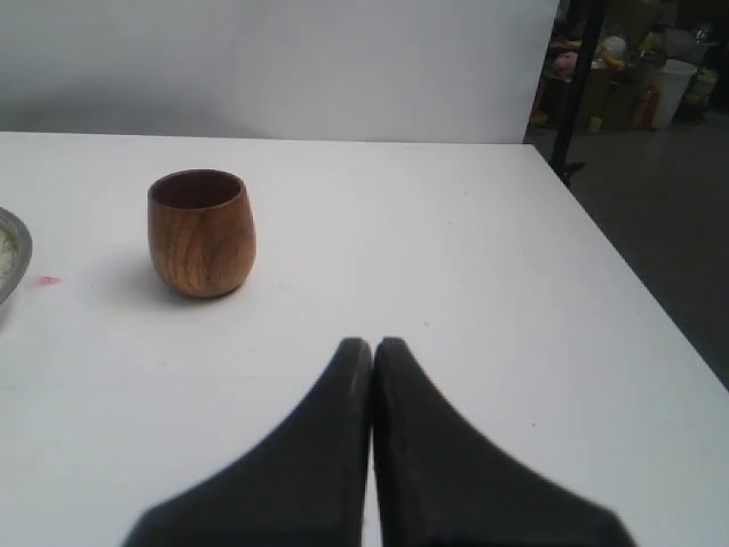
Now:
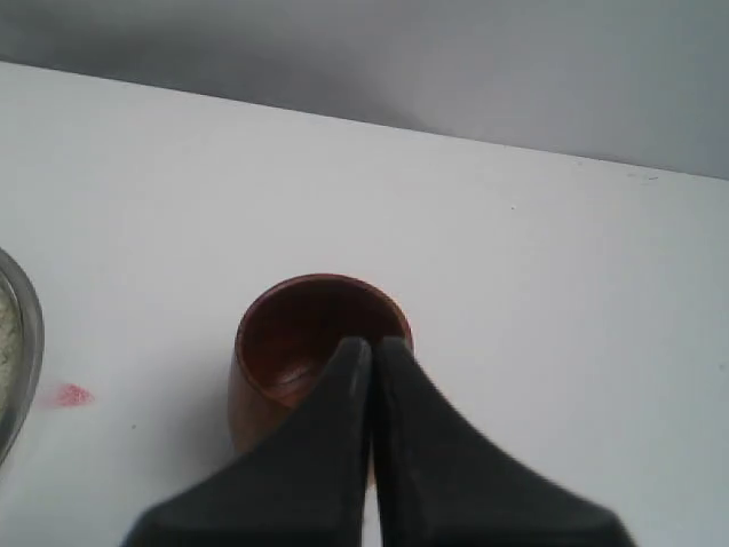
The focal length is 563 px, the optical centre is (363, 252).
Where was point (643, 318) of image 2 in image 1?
[408, 211]
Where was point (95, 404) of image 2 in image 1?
[63, 282]
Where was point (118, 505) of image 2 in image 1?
[89, 318]
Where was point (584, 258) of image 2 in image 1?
[374, 188]
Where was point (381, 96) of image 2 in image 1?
[232, 120]
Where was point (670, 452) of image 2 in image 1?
[418, 261]
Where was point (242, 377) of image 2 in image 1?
[153, 208]
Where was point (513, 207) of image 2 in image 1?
[329, 170]
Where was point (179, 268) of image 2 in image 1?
[102, 220]
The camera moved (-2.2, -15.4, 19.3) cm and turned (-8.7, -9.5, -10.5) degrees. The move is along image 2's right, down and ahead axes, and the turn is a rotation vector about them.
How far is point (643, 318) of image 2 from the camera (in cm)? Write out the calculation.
Same point in image 1: (408, 211)
Lens distortion: small
Without the rotation = (408, 211) rotated by (8.7, 9.5, 10.5) degrees = (521, 140)
Shift in y = 140 - 318 = -178 px
Pixels from centre = 140 - 252 = -112 px
Depth = (focal length * move down - pixels from centre * move ahead) / shift = (563 * (-15.4) - (-112) * 19.3) / (-178) = (-8670.2 - (-2161.6)) / (-178) = -6508.6 / (-178) = 36.6 cm
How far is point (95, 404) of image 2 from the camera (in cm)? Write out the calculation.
Same point in image 1: (63, 282)
Lens distortion: small
Without the rotation = (63, 282) rotated by (8.7, 9.5, 10.5) degrees = (179, 154)
Shift in y = 154 - 404 = -250 px
Pixels from centre = 154 - 252 = -98 px
Depth = (focal length * move down - pixels from centre * move ahead) / shift = (563 * (-15.4) - (-98) * 19.3) / (-250) = (-8670.2 - (-1891.4)) / (-250) = -6778.8 / (-250) = 27.1 cm
